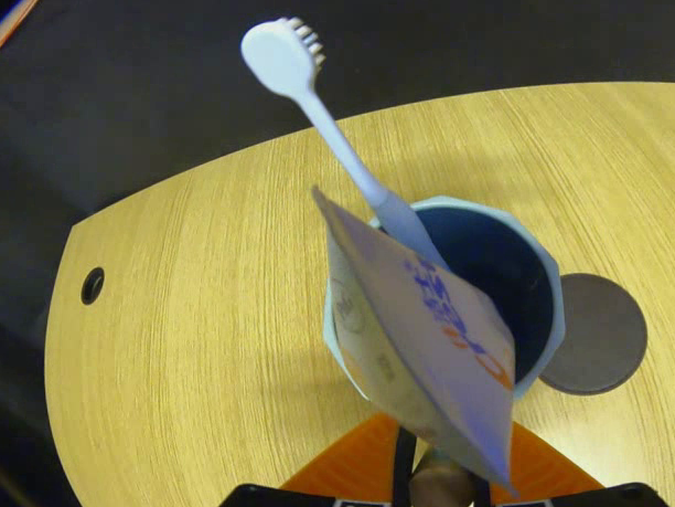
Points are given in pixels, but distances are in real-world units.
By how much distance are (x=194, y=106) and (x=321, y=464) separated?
14.79 inches

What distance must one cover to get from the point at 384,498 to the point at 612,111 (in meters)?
0.475

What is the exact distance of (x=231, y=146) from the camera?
40.0cm

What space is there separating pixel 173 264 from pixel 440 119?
14.55 inches

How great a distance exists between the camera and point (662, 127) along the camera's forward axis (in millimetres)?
264

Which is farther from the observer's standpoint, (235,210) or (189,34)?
(235,210)

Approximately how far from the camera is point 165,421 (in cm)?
31.7

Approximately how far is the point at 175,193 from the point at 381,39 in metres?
0.346

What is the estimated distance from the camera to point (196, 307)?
0.364 metres

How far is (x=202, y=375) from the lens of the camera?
325 millimetres

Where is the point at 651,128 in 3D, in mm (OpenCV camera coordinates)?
(358, -179, 270)

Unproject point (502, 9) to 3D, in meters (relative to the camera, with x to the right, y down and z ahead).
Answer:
(0.126, -0.253, 0.219)

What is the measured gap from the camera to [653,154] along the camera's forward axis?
25.8cm

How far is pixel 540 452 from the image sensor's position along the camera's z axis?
0.079 meters

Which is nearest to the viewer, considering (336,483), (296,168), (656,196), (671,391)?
(336,483)

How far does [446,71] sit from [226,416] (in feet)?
1.448

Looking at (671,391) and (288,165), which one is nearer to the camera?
(671,391)

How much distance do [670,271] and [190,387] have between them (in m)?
0.484

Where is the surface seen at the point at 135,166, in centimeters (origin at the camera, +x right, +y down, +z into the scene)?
(-28.2, -12.8, 40.8)

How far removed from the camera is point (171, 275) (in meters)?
0.399

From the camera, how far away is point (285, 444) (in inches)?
10.50

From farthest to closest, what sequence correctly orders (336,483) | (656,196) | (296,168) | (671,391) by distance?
(296,168) → (656,196) → (671,391) → (336,483)

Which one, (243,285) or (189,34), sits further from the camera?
(243,285)
